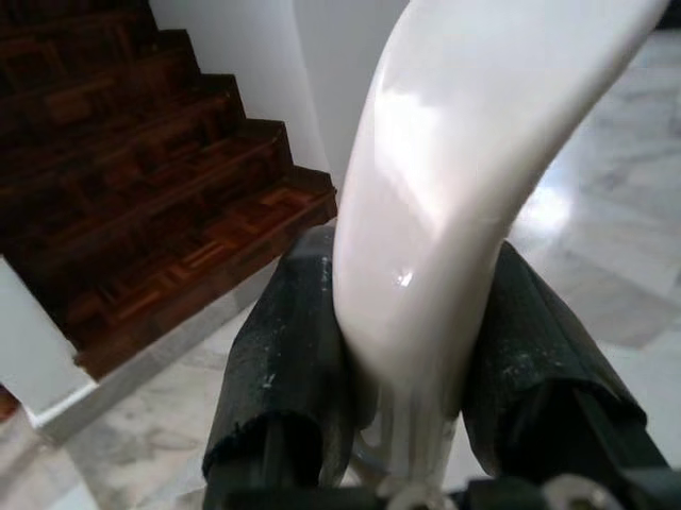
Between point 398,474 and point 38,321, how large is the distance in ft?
3.598

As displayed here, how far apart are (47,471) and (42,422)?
11.2 cm

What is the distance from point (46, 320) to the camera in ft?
3.109

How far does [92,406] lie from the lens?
105.6 cm

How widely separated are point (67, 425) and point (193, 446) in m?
0.329

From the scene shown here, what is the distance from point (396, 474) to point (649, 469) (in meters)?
0.048

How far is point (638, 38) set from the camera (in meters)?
0.072

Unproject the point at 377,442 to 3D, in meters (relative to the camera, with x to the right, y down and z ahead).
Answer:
(0.006, 0.032, 0.072)

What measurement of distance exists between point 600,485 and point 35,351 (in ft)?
3.744

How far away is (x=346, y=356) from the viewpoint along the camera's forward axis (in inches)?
2.59

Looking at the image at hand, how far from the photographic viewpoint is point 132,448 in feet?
3.246

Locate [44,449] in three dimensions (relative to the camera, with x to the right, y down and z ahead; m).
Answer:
(-0.713, 0.483, 1.038)

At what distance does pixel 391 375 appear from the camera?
0.063 meters

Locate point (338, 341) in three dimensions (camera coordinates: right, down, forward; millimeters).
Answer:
(0, 14, 65)

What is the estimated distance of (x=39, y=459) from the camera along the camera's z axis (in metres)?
1.019

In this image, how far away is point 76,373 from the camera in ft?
3.345

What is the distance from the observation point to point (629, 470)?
0.259 feet
